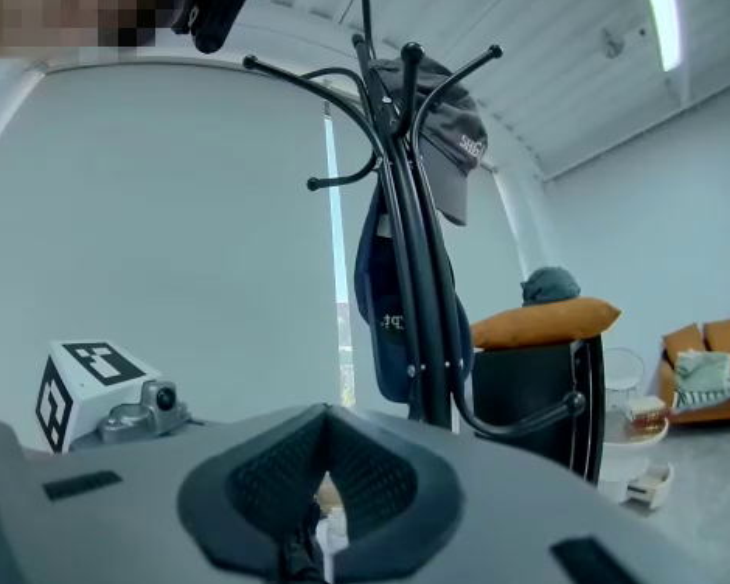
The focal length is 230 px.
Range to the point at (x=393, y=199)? 25.0 centimeters
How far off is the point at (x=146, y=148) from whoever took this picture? 58.3 centimeters
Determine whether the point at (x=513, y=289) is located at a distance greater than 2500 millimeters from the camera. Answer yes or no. No
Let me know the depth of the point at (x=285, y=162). 87.2 centimeters
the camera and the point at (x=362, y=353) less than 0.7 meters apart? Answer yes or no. No
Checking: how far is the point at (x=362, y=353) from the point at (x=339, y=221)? 53.9 centimeters
